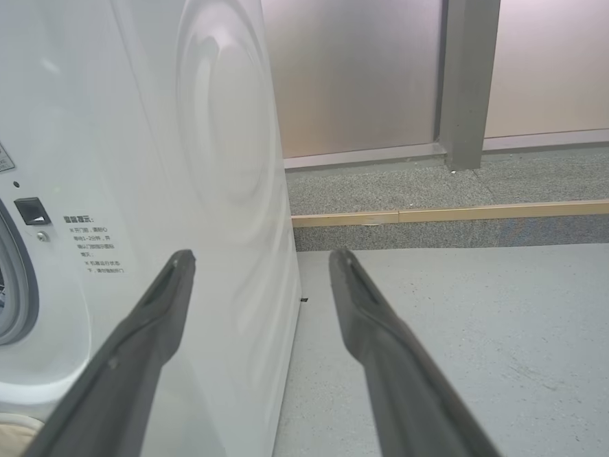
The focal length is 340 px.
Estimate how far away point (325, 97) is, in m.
1.084
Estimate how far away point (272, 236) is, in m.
0.557
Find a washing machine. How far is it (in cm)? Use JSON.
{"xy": [52, 132], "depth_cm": 19.8}
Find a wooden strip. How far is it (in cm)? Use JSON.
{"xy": [403, 216], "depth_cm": 88.3}
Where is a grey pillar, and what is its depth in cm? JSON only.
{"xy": [470, 106], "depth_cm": 92.6}
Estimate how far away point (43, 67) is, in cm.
17.9
